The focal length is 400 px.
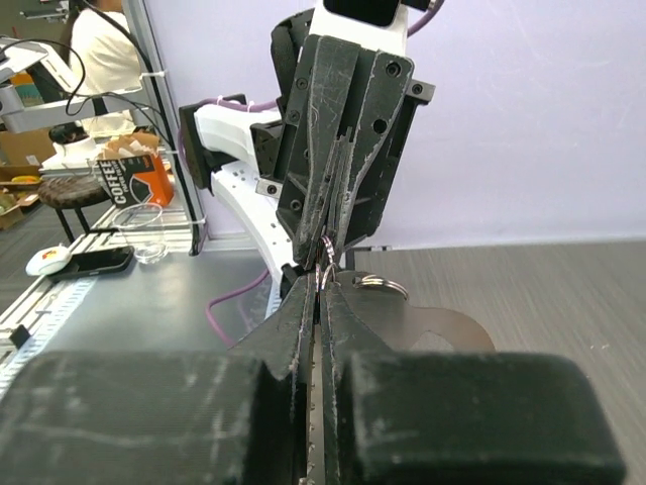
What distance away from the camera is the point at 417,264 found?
709mm

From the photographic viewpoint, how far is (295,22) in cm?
27.7

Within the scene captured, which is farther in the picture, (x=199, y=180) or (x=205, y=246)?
(x=205, y=246)

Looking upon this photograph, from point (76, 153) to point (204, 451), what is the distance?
1380mm

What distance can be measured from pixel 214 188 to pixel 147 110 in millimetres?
223

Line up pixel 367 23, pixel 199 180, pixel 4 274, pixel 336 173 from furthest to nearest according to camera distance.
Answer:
pixel 4 274 → pixel 199 180 → pixel 367 23 → pixel 336 173

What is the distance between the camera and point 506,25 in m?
0.60

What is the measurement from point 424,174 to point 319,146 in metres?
0.59

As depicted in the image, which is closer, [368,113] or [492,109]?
[368,113]

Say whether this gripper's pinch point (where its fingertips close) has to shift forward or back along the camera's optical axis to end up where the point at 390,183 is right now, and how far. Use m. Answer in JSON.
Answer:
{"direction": "forward", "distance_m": 0.084}

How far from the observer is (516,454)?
30 mm

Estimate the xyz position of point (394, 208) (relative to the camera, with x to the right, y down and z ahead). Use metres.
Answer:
(0.138, -0.066, 0.786)

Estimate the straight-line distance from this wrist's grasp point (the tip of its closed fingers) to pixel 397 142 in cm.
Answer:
12.5

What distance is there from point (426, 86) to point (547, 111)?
0.57 metres

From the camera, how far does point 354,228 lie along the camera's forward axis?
22.9 cm

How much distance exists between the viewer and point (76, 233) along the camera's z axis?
1.77 meters

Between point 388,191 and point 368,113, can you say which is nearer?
point 368,113

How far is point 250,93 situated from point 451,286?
46.5cm

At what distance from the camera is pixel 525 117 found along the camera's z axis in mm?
675

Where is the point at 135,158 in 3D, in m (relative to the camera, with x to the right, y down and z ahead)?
(-0.430, -0.191, 0.895)

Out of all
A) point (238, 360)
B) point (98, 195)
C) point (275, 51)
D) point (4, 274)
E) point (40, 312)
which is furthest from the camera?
point (4, 274)

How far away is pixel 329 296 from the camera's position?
0.12 m

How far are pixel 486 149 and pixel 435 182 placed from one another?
10.5cm

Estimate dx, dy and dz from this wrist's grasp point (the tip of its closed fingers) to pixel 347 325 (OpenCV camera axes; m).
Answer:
(0.008, 0.002, -0.052)

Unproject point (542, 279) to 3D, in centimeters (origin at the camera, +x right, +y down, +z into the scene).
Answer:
(36.2, 6.2, 65.1)

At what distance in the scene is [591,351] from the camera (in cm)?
52.3

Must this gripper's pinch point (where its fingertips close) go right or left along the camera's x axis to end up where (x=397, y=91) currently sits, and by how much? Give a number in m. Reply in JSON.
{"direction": "right", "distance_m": 0.040}
